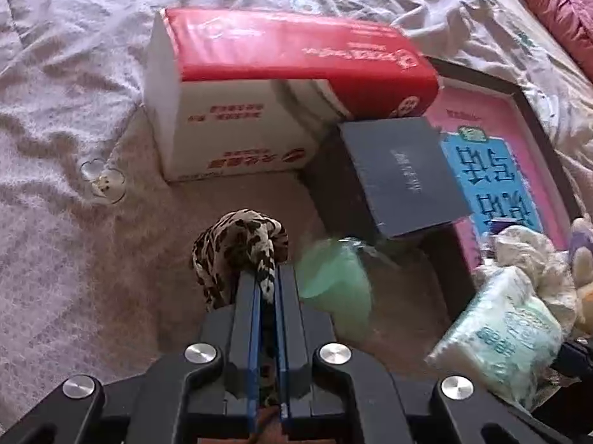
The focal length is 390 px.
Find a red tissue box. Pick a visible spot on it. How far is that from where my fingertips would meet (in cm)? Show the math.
Where the fingertips would meet: at (269, 277), depth: about 13.1 cm
Red tissue box: at (274, 87), depth: about 19.2 cm
Forward = object depth - fingertip depth = 19.2 - 13.1 = 6.1 cm
Right of the fingertips: about 0.3 cm
Down from the fingertips: about -7.9 cm
Total distance = sqrt(forward^2 + right^2 + down^2) = sqrt(6.1^2 + 0.3^2 + (-7.9)^2) = 10.0 cm
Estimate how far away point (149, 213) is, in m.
0.21
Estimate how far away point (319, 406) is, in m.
0.07
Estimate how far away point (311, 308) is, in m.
0.10
